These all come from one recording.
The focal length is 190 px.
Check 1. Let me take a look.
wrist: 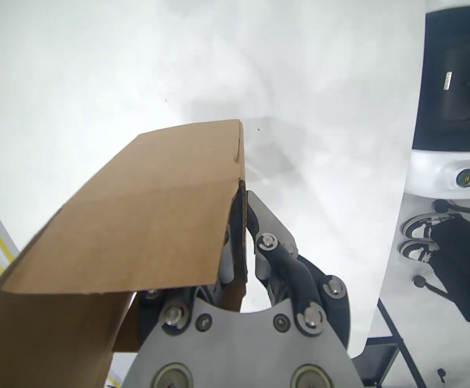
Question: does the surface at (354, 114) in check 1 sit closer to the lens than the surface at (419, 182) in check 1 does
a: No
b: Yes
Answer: b

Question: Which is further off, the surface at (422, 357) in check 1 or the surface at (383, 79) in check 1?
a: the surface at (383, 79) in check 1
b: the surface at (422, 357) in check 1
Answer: b

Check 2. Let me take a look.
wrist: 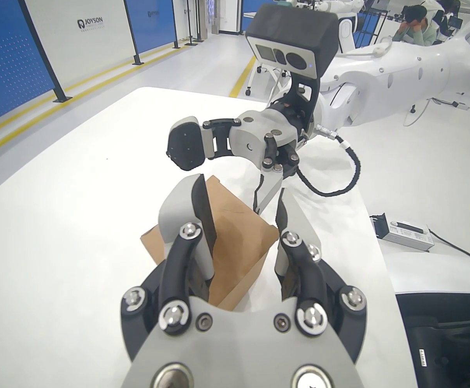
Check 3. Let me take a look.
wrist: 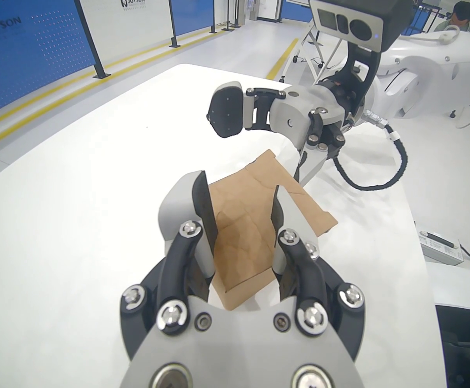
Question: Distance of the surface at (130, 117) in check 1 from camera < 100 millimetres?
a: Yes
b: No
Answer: b

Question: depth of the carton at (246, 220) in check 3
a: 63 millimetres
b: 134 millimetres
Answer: b

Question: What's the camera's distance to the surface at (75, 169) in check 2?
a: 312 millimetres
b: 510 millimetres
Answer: a

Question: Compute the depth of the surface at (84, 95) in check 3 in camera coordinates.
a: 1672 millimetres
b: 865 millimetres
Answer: a

